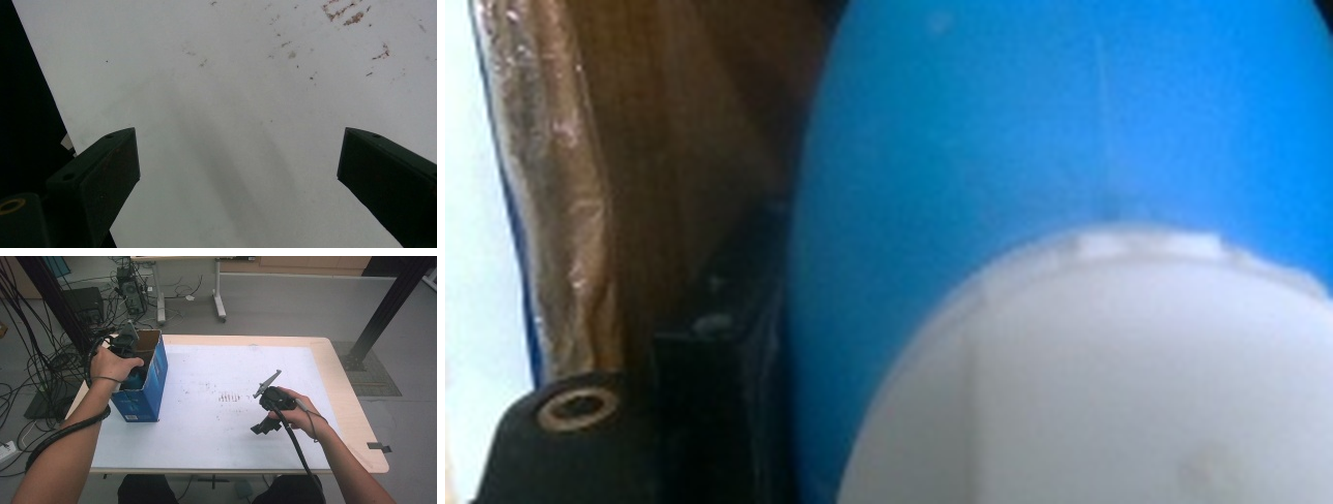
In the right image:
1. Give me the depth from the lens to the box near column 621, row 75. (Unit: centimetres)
7.5 centimetres, roughly.
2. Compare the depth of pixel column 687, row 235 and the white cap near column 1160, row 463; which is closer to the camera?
The white cap near column 1160, row 463, I think.
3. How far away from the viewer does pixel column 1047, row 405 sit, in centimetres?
It's 5.4 centimetres away.
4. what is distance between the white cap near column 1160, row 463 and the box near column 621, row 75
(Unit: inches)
Somewhere around 2.1 inches.
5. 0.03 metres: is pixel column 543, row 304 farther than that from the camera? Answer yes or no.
Yes.
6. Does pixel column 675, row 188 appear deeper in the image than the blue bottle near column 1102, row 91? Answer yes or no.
Yes.
